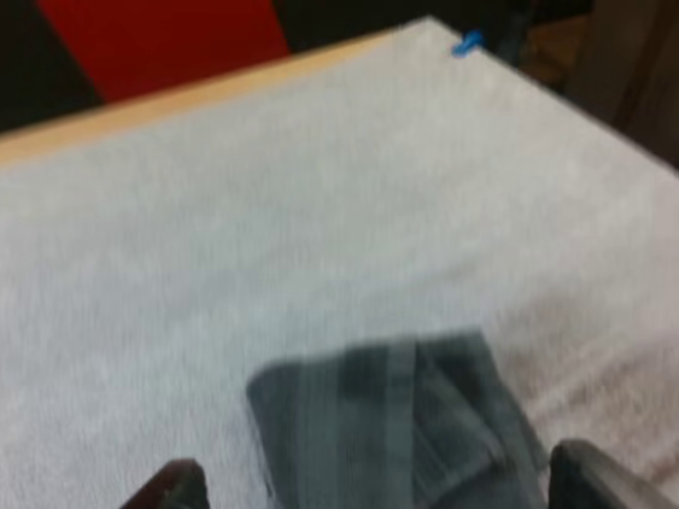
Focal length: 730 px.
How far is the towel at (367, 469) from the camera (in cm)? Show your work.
Physical size: about 15.5 cm
Edge pixels: (271, 488), (536, 436)
Size in pixels = sqrt((536 - 271)^2 + (488 - 436)^2) = 270 px
Depth = focal length * physical size / size in pixels = 730 * 15.5 / 270 = 41.9 cm
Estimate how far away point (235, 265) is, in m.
0.474
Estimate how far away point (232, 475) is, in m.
0.406
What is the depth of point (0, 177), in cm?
50.1
